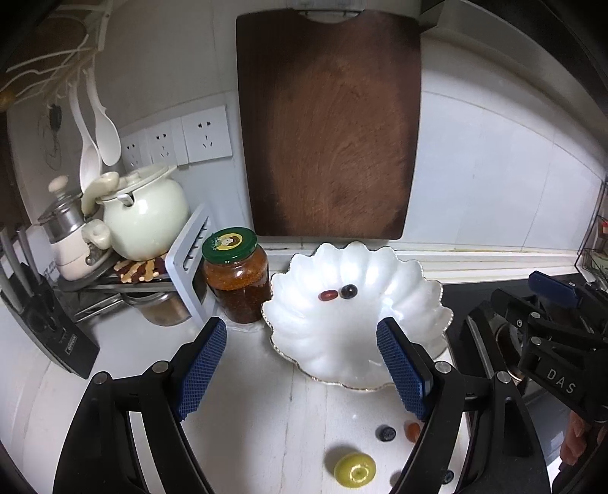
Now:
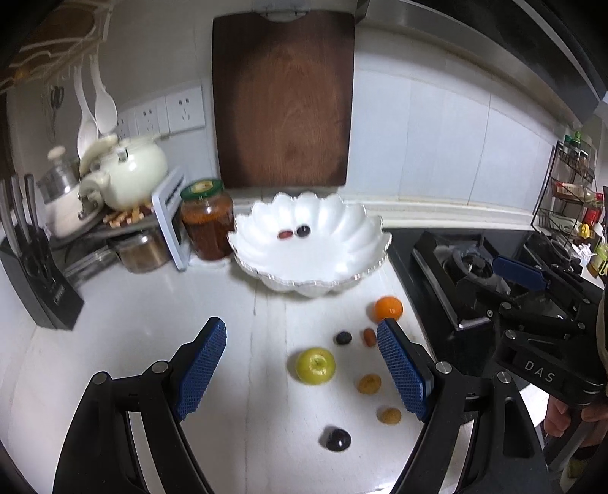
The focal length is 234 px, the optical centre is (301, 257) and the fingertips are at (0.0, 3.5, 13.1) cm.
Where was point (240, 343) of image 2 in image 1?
[273, 431]
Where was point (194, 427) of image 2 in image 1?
out of view
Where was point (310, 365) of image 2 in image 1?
[351, 474]
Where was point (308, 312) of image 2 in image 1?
[351, 402]
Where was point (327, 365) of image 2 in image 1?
[368, 473]
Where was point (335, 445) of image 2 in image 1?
out of view
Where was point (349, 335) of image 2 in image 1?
[394, 431]
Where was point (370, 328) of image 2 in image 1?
[415, 421]
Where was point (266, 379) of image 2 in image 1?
[300, 475]
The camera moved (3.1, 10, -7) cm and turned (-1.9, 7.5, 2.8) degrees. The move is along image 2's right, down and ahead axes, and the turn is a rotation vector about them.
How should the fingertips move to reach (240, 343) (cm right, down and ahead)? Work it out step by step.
Match in image 1: (273, 431)
Lens distortion: too large to triangulate
Estimated depth ≈ 31.0 cm
Right of the camera ≈ -8.6 cm
Down from the camera ≈ 12.1 cm
From the fingertips = (right, down, depth) - fingertips = (-8.6, 12.1, 31.0) - (0.0, 3.5, 13.1) = (-8.6, 8.6, 17.9) cm
Between the fingers? no
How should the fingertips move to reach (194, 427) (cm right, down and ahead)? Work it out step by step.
Match in image 1: out of view, so can't triangulate
Estimated depth ≈ 20.8 cm
Right of the camera ≈ -13.1 cm
Down from the camera ≈ 20.8 cm
From the fingertips = (right, down, depth) - fingertips = (-13.1, 20.8, 20.8) - (0.0, 3.5, 13.1) = (-13.1, 17.3, 7.7) cm
Between the fingers? no
